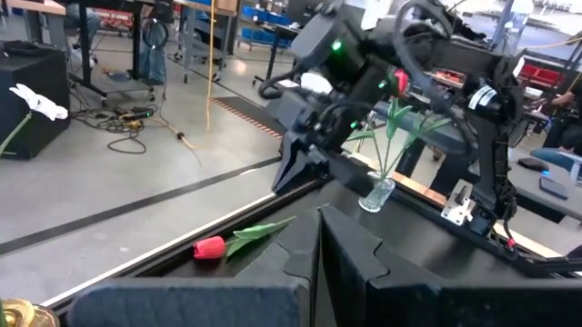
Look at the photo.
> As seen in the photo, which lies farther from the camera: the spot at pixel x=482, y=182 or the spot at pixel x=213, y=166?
The spot at pixel x=213, y=166.
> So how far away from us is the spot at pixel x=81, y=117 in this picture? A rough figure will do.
2.42 metres.
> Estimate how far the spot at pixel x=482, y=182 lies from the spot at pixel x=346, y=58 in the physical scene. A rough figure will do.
0.49 metres.
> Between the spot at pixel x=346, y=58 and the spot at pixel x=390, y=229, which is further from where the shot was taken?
The spot at pixel x=390, y=229.
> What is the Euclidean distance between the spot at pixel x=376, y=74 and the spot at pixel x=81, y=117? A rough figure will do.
2.80 metres.
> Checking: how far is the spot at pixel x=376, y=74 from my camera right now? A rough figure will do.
0.35 metres.
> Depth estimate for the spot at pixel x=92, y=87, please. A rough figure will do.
2.70 metres.
